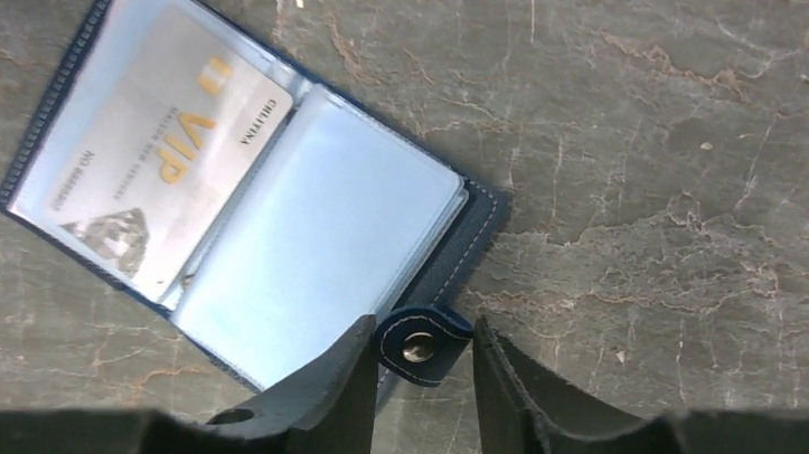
How much space is there between your fingertips and the open holder at (317, 235) in metres? about 0.047 m
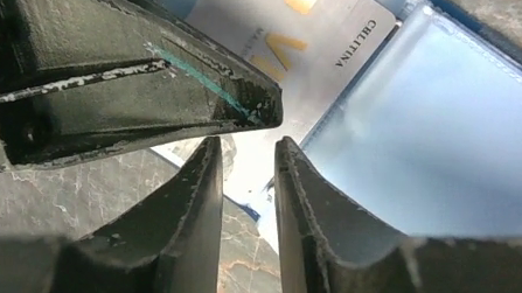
How much space is there between your fingertips and the whitish credit card at (276, 18) in metres? about 0.041 m
